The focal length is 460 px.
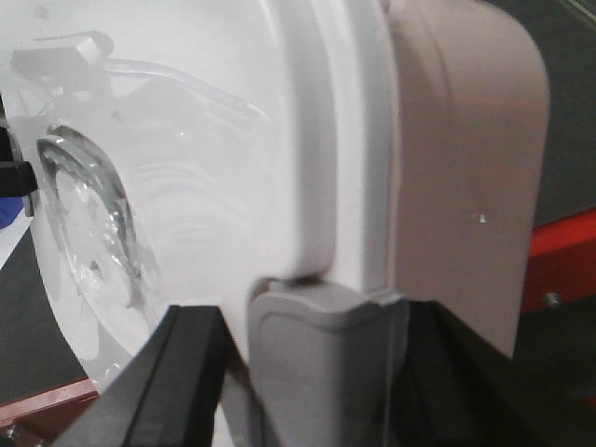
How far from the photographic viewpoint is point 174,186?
0.124m

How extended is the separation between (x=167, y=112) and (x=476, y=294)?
0.284 feet

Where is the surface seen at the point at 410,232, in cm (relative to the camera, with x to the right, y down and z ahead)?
(2.2, 0.5, 9.1)

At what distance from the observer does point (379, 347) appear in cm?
8.6

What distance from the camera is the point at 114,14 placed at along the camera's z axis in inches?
4.80

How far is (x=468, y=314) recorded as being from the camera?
112 millimetres

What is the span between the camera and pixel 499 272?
0.367ft

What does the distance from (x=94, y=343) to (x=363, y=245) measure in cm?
19.5

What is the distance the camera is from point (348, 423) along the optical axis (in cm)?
9.0

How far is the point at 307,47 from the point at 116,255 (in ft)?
0.392

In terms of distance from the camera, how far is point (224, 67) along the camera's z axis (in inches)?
3.72

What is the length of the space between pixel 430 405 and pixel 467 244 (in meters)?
0.039

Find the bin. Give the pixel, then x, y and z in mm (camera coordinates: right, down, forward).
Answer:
[233, 140], at (-14, -14, 98)

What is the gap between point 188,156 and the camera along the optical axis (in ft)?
0.375

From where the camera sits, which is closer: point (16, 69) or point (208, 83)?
point (208, 83)

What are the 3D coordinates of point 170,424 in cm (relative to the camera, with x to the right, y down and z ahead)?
(-1.9, 3.3, 7.1)

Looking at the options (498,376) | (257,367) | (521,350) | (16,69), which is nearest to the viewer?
(498,376)

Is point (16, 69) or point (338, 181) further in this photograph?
point (16, 69)
